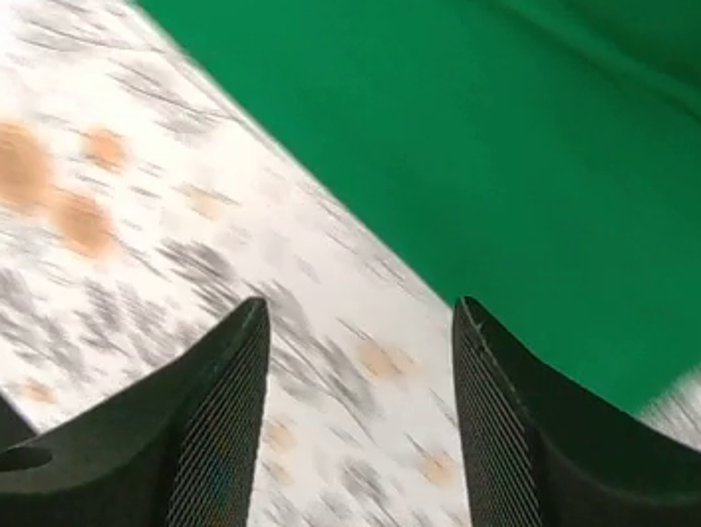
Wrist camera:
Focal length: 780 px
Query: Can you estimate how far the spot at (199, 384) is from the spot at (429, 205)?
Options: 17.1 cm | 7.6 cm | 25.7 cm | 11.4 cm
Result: 17.1 cm
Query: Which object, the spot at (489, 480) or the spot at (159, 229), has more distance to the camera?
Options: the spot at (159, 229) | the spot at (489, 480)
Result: the spot at (159, 229)
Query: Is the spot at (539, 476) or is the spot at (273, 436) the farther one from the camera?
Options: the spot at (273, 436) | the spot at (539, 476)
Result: the spot at (273, 436)
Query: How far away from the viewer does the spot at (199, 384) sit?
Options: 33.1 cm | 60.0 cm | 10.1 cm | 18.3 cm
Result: 10.1 cm
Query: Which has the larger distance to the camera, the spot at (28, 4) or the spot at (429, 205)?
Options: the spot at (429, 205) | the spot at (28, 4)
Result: the spot at (28, 4)
